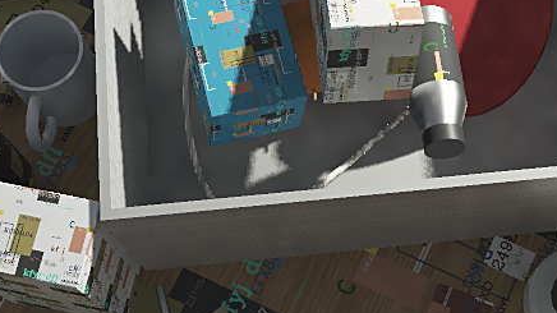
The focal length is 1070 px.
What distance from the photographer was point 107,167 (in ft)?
2.43

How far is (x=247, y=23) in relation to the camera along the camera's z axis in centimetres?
77.1

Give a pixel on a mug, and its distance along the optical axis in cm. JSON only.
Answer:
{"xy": [42, 63], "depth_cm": 94.8}

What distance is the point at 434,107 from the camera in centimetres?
75.8

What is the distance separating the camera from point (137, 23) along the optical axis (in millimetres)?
923

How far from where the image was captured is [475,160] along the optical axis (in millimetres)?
899

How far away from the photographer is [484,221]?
32.53 inches

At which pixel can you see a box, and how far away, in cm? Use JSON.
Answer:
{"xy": [239, 49], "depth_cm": 76.5}

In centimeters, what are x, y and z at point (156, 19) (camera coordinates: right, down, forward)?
(-10.9, -12.2, 95.6)

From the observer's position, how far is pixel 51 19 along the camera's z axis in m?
0.88

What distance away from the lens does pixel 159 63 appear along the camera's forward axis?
0.94m

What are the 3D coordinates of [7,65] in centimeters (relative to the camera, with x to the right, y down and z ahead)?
(-22.1, -7.4, 88.2)
